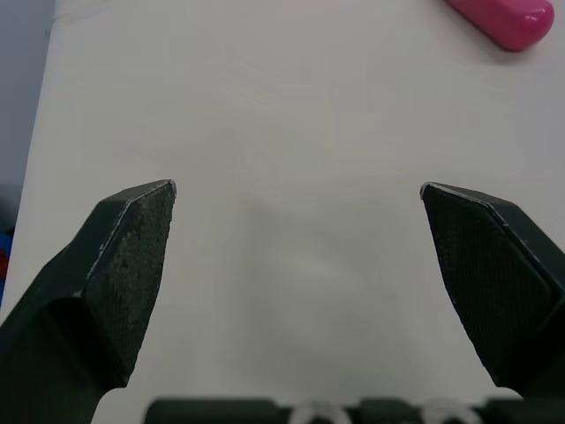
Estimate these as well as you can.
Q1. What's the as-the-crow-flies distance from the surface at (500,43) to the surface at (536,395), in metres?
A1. They're about 0.191m apart.

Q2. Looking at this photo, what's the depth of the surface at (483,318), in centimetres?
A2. 7.0cm from the camera.

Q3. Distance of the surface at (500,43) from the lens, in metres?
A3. The surface at (500,43) sits about 0.185m away.

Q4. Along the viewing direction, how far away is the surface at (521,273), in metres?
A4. Somewhere near 0.060m.

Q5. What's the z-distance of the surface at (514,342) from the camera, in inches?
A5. 2.4in from the camera.

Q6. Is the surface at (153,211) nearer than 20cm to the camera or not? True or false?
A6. True.

